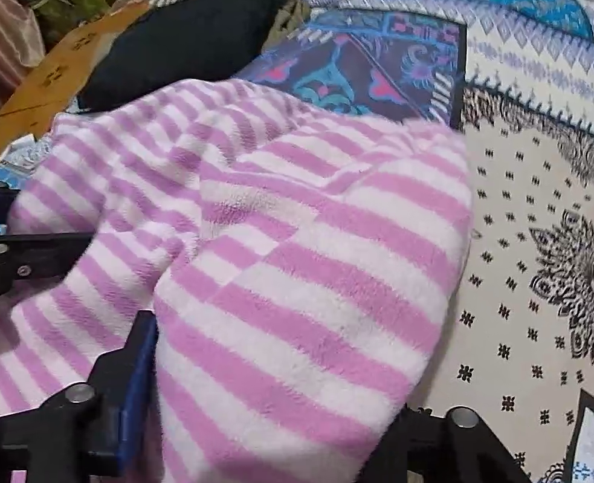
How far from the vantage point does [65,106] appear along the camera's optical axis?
55.1 centimetres

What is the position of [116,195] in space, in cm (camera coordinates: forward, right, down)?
(14.9, -7.8, -2.0)

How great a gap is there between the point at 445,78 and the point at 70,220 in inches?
10.68

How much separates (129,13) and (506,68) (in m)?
0.847

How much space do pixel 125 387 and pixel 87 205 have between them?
10.2 cm

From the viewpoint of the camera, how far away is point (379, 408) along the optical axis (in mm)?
71

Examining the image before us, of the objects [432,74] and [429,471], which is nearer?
[429,471]

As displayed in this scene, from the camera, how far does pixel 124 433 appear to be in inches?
2.50

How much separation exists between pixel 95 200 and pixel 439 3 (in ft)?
1.087

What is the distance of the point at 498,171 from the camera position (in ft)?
0.717

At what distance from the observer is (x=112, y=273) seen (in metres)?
0.123

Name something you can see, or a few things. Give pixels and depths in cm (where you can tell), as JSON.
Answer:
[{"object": "pants", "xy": [284, 256]}, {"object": "brown cardboard sheet", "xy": [55, 86], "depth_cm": 61.5}]

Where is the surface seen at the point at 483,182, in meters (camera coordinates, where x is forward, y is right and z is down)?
(0.213, 0.120, -0.035)

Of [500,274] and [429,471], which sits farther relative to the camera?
[500,274]

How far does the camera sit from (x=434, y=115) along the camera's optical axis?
24.4 cm

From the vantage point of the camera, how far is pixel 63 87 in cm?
59.8

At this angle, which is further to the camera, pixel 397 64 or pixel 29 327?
pixel 397 64

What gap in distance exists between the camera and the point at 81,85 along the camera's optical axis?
0.576 metres
